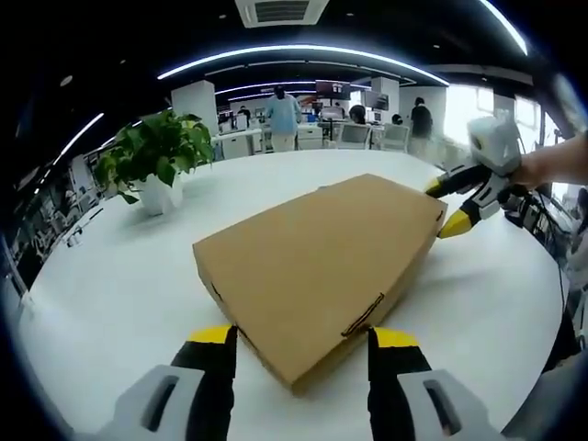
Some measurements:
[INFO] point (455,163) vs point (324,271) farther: Point (455,163)
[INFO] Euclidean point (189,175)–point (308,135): 235.5 cm
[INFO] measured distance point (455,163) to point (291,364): 485.3 cm
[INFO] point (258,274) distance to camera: 12.8 cm
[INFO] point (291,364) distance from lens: 8.0 cm
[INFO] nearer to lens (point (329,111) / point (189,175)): Point (189,175)
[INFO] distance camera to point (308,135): 264.9 cm
